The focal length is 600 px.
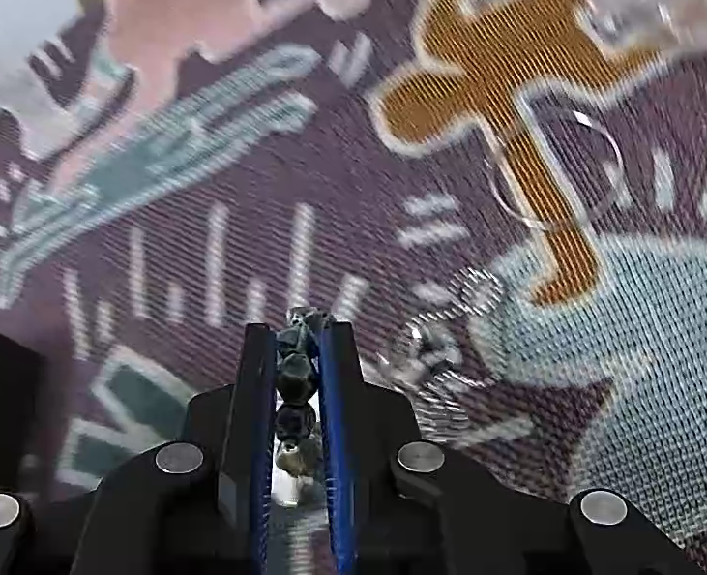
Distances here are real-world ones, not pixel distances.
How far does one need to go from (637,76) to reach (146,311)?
235mm

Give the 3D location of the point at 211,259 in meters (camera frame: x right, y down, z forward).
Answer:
(-0.063, -0.012, 0.259)

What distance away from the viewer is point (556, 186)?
207mm

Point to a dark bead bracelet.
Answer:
(298, 392)

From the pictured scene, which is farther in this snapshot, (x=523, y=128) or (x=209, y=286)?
(x=209, y=286)

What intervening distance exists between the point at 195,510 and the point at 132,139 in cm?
29.7

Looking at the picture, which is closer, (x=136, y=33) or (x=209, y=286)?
(x=209, y=286)

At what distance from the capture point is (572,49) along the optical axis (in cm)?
22.8

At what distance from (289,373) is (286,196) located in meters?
0.152

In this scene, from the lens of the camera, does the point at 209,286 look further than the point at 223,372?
Yes

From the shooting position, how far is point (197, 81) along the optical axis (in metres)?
0.327

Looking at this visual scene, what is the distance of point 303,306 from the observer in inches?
9.01

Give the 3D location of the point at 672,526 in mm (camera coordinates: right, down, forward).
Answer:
(91, 71, 143)

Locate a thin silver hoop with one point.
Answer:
(559, 165)

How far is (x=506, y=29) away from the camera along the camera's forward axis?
0.812 ft

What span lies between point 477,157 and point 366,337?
0.082 meters

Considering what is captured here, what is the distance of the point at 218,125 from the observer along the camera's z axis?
30.0cm

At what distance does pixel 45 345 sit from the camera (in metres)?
0.278

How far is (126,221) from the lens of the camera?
29.5 cm
